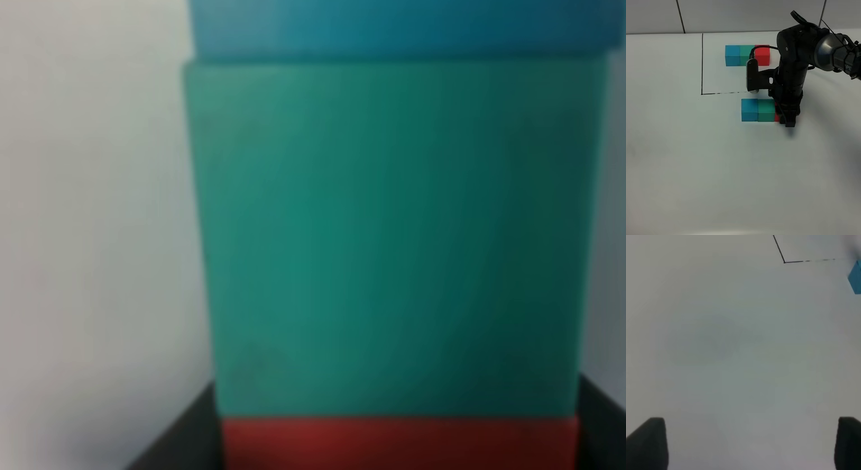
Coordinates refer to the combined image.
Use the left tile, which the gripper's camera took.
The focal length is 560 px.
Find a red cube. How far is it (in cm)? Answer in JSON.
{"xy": [399, 443], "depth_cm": 8.2}
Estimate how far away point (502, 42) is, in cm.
7.0
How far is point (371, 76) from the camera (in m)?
0.07
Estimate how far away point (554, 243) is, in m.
0.07
